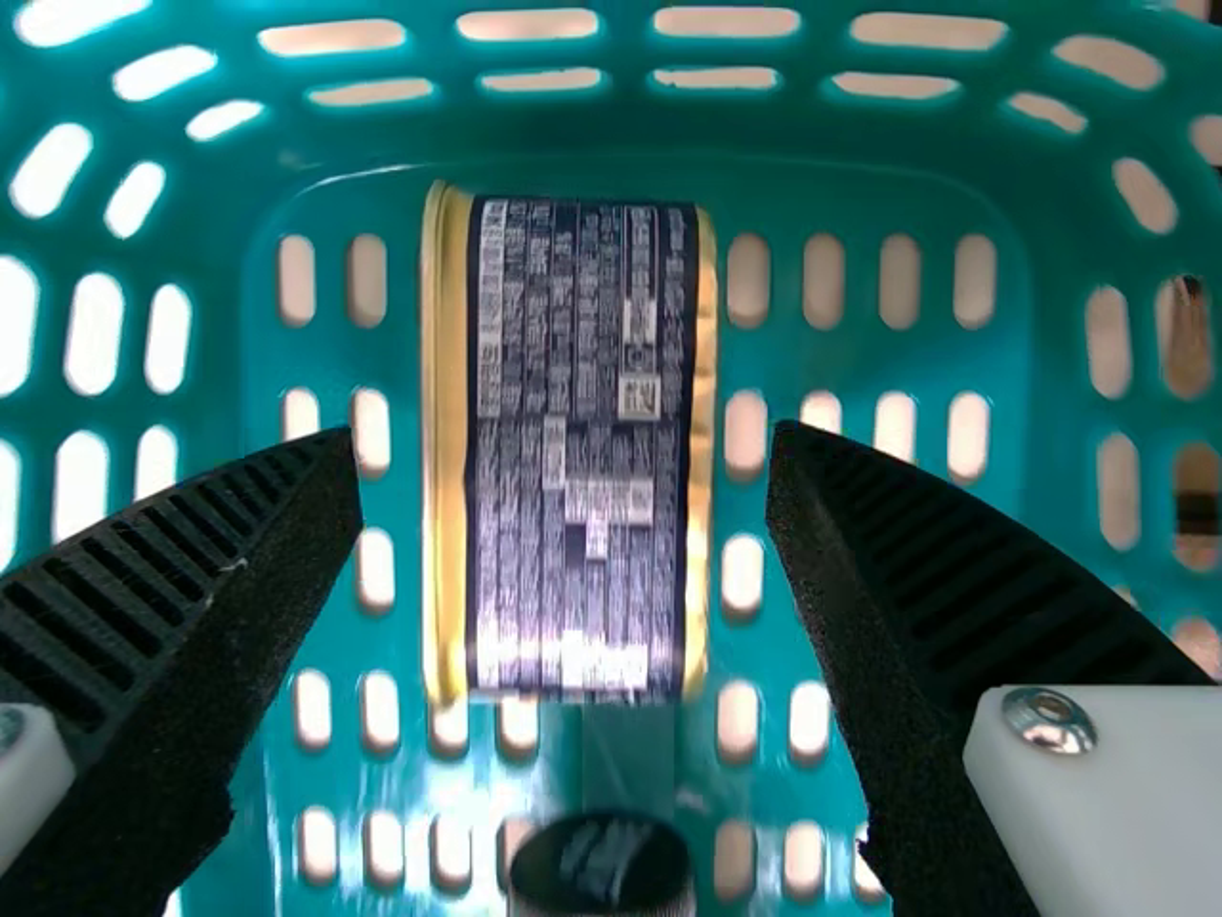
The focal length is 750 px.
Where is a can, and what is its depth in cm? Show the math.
Pixel: (569, 310)
Opposite edges: (568, 199), (568, 698)
Size in the image = 698 - 199 = 499 px
Actual size ≈ 8.9 cm
Distance = focal length * actual size / size in the image = 750 * 8.9 / 499 = 13.4 cm
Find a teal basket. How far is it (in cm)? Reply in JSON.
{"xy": [965, 209], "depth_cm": 17.6}
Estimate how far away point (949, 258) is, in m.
0.177
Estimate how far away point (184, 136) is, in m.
0.148
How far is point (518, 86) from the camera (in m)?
0.150
